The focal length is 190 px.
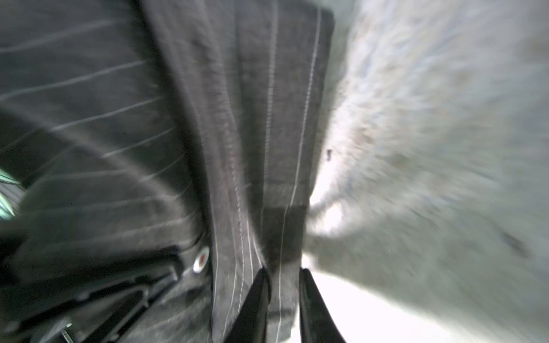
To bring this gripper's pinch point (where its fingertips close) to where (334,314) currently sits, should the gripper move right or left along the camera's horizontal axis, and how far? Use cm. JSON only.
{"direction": "right", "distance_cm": 3.1}

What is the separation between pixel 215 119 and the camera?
0.075 metres

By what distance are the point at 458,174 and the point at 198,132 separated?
92 mm

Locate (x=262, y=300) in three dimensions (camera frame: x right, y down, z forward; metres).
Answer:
(-0.008, 0.051, 0.080)

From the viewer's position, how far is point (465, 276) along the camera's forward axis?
2.71 inches

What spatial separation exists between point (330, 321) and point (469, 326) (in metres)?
0.057

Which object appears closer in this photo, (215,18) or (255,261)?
(215,18)

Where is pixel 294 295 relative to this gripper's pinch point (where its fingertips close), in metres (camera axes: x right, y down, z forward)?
(0.009, 0.017, 0.016)

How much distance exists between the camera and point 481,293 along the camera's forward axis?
68mm

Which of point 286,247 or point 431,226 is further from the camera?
point 286,247

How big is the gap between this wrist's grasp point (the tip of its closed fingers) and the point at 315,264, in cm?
2.1

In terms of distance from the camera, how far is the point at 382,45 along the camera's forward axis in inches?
2.31

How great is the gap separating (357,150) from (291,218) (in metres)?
0.043

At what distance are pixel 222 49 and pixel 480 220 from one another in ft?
0.322

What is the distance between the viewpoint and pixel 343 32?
61 mm

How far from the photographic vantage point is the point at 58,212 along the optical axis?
6.2 centimetres

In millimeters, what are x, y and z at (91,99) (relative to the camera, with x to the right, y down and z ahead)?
(-56, -19, 57)

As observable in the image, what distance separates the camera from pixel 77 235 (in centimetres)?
6.7

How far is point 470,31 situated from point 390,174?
0.136 feet

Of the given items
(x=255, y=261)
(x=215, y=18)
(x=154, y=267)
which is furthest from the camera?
(x=255, y=261)

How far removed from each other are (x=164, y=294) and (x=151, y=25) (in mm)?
105

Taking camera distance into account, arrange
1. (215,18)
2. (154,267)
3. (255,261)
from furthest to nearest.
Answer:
(255,261) → (154,267) → (215,18)

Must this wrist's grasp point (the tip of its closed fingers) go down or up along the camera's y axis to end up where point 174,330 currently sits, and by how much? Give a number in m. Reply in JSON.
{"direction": "down", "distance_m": 0.034}

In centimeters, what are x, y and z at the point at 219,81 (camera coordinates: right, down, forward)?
(-2.1, -2.9, 6.8)

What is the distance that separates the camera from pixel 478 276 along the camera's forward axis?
67 millimetres

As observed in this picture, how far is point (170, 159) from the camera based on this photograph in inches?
3.05

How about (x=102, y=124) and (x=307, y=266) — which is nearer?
(x=102, y=124)
